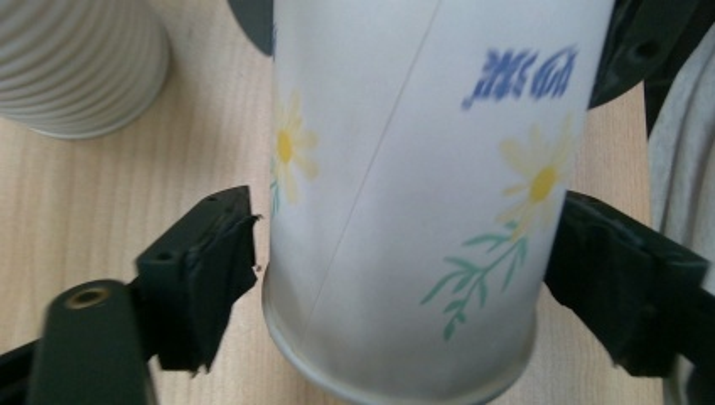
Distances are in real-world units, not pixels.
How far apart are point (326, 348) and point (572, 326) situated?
12.8 centimetres

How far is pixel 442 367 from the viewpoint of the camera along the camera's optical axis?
6.4cm

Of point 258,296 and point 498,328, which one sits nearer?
point 498,328

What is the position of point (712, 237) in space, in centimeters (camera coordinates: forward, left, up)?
(14.5, -14.2, -1.4)

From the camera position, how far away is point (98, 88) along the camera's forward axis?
0.424 feet

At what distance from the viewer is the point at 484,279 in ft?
0.196

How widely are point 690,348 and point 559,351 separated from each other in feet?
0.332

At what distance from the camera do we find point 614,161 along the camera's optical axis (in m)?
0.162

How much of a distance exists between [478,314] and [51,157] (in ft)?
0.568

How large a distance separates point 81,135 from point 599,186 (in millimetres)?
219

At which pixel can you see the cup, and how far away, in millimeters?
(422, 193), 51 millimeters

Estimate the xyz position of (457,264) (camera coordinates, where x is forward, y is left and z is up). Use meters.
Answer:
(0.054, -0.015, -0.009)

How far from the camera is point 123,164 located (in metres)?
0.150

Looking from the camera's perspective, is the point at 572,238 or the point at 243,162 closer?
the point at 572,238

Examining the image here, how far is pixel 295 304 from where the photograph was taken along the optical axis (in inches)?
2.72

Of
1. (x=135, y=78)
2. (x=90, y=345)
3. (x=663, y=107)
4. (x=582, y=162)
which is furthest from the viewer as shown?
(x=663, y=107)

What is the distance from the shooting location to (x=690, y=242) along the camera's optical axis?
0.510 feet

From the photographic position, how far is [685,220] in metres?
0.159
